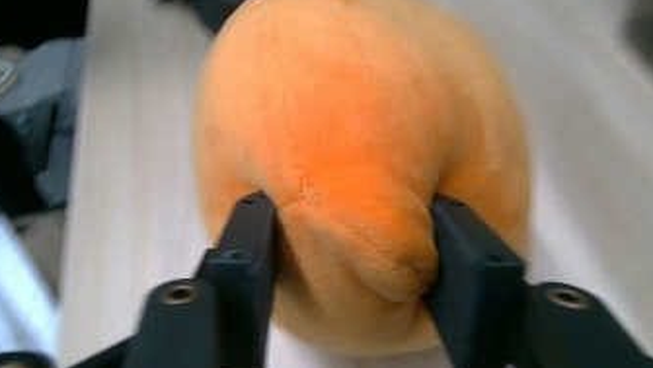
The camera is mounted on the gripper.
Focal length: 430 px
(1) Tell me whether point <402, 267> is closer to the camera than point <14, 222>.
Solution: Yes.
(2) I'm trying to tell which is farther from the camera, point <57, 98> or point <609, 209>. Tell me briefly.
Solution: Point <57, 98> sits farther back.
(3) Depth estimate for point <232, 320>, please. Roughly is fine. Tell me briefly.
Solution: About 7 centimeters.
